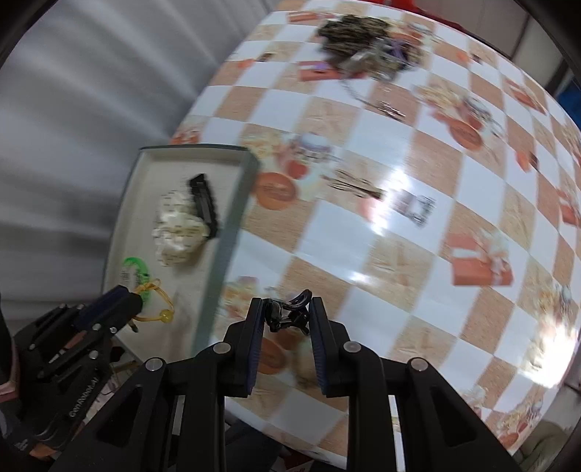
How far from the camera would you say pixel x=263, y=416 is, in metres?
Around 0.200 metres.
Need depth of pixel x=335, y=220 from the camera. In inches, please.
Its depth is about 8.7 inches.
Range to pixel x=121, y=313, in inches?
Somewhere near 5.1 inches.
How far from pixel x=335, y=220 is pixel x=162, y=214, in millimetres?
~176 millimetres
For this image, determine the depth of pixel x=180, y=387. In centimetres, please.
Roughly 5.7 centimetres from the viewpoint.
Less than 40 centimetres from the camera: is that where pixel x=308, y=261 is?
Yes.
